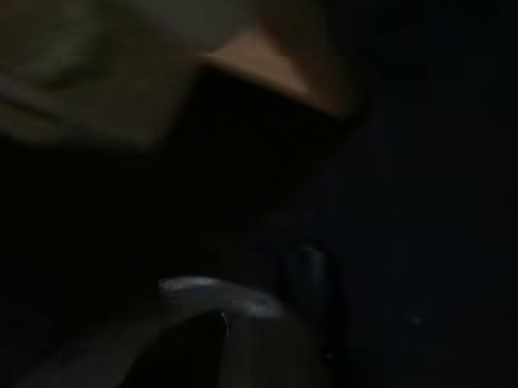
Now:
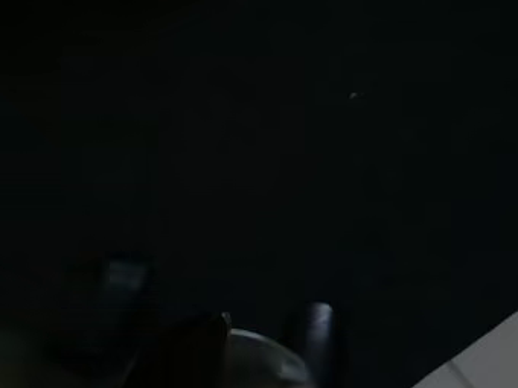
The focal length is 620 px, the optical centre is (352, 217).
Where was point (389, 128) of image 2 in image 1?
[436, 325]
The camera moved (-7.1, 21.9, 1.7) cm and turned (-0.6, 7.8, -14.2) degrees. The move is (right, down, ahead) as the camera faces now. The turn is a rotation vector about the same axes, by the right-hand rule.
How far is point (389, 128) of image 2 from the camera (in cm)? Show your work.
In image 1: (436, 325)
Lens distortion: small
Without the rotation = (436, 325) rotated by (0.6, -7.8, 14.2) degrees = (324, 325)
Disparity in y = 325 - 128 = 197 px
Pixels from centre = 325 - 217 = 108 px
Depth = (focal length * move down - pixels from centre * move ahead) / disparity = (620 * 21.9 - 108 * 1.7) / 197 = (13578 - 183.6) / 197 = 13394.4 / 197 = 68.0 cm
